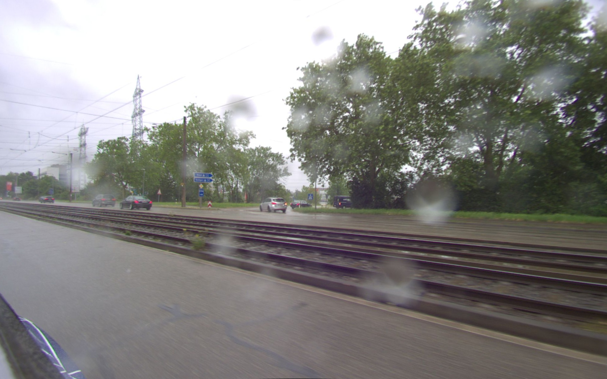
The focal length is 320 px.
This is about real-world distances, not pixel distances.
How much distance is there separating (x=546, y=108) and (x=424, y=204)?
39.5 ft

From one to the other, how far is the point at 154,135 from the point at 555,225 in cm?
4835

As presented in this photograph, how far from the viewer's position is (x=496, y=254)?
8032 millimetres

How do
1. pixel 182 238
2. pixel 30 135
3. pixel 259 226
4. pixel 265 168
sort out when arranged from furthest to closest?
1. pixel 265 168
2. pixel 30 135
3. pixel 259 226
4. pixel 182 238

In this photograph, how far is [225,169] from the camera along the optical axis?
4339 centimetres

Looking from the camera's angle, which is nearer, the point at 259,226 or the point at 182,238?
the point at 182,238

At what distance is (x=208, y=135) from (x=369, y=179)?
23.8 meters

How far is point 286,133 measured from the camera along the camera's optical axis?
33290mm

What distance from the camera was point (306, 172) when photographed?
39.3 meters

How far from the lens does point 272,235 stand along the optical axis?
11354mm

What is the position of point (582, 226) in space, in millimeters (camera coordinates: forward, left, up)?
(16274, -14645, -1930)

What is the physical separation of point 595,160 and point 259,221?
26.1m

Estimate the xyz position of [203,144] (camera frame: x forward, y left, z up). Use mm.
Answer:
(44090, 13300, 6006)

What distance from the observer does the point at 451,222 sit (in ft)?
63.7

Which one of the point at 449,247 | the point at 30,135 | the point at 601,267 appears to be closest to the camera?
the point at 601,267

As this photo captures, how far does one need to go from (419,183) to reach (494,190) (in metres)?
6.78

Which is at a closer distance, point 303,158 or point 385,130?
point 385,130

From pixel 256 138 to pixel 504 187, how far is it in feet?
116

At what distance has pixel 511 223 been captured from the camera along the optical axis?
18.4m

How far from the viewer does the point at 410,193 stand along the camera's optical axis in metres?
30.6

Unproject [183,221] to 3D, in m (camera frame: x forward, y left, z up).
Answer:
(18.31, 6.67, -1.89)

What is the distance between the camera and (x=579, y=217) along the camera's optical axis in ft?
59.9
